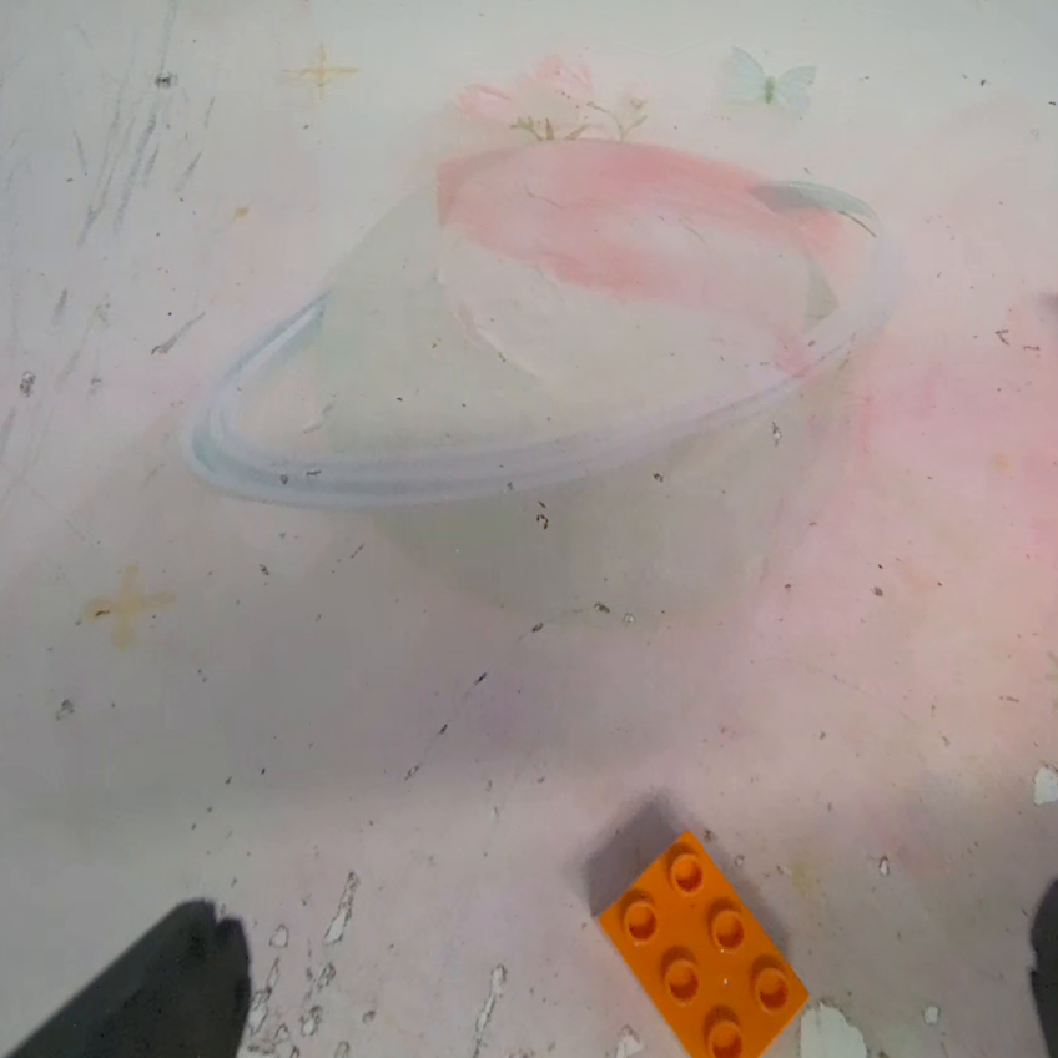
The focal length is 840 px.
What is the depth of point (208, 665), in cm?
24.4
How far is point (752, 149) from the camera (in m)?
0.36
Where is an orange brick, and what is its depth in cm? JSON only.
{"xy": [705, 961], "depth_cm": 21.1}
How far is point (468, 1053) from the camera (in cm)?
21.3
